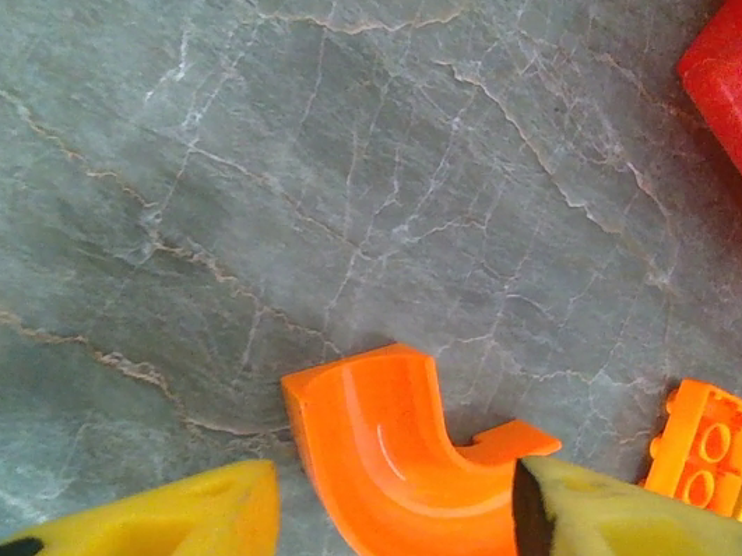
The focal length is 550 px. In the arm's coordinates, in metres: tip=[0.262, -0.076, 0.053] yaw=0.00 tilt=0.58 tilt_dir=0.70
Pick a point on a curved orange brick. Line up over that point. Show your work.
Curved orange brick: pixel (394, 471)
Spot straight below the gripper: (334, 430)
Offset right in the picture ≈ 0.015 m
Offset up in the picture ≈ -0.013 m
Picture right, in the arm's axes = (cos(yaw), sin(yaw)) = (cos(0.00), sin(0.00)) = (1.000, 0.000)
Picture up, in the arm's axes = (-sin(yaw), cos(yaw)) = (0.000, 1.000)
Move = offset right × picture right + offset up × picture up = 0.015 × (1.000, 0.000) + (-0.013) × (0.000, 1.000) = (0.015, -0.013) m
Target = tip + move = (0.262, -0.076) + (0.015, -0.013) = (0.277, -0.089) m
Length of the move = √(0.015² + (-0.013)²) = 0.01985 m
Lined up already (within 0.02 m)? 0.01985 < 0.02, so yes
